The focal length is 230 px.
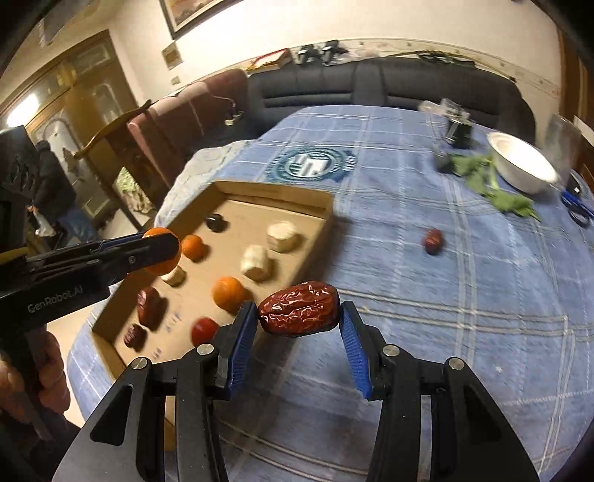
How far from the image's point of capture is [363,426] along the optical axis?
126mm

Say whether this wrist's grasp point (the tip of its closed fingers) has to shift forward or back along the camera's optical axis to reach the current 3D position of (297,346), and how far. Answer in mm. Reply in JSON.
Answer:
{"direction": "forward", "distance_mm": 53}

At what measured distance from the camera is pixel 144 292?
0.216 m

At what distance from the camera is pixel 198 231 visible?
0.309 meters

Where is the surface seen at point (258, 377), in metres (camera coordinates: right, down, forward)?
(-0.030, 0.110, 0.168)

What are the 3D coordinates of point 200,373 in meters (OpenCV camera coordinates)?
(-0.031, 0.042, 0.063)

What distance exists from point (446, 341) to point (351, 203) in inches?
7.63

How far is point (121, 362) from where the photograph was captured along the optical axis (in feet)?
0.619

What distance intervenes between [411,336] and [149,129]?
121.0 cm

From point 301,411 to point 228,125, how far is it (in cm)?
161.1

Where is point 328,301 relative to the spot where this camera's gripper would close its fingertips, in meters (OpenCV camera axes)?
(0.016, -0.010, -0.019)

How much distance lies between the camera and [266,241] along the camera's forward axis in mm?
265

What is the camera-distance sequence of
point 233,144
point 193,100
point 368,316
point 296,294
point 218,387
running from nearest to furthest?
point 218,387
point 296,294
point 368,316
point 233,144
point 193,100

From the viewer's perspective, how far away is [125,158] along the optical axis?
0.737m

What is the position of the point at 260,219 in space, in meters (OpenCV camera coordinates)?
(-0.044, -0.036, 0.294)

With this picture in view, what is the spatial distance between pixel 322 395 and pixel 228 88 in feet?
5.823

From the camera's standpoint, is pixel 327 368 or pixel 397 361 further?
pixel 327 368

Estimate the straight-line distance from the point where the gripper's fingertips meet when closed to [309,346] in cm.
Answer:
7.0

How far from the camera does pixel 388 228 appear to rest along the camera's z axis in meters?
0.240

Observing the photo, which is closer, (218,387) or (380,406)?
(218,387)

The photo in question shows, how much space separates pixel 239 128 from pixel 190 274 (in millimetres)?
1365

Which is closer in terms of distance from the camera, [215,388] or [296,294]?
[215,388]

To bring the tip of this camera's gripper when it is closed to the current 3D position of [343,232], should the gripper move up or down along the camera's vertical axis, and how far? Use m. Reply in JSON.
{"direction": "up", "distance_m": 0.053}

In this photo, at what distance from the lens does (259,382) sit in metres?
0.166

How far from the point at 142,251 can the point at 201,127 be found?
1499 millimetres

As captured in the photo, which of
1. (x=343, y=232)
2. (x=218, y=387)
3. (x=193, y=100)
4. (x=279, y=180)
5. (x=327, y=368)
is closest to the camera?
(x=218, y=387)

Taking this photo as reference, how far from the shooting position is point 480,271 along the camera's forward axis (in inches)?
6.96
